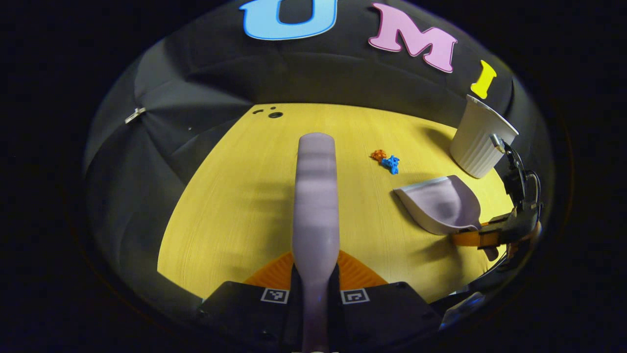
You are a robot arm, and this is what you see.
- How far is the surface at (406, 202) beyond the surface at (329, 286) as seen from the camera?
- about 17.5 centimetres
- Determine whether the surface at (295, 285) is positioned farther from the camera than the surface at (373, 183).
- no
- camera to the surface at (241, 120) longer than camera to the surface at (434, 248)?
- yes
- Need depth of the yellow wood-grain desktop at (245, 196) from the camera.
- about 28.1 centimetres
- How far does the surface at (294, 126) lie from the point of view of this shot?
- about 45.2 centimetres
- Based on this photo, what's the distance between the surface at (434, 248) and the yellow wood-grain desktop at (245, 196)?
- about 37.8 centimetres
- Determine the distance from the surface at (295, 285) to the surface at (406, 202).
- about 25.8 centimetres
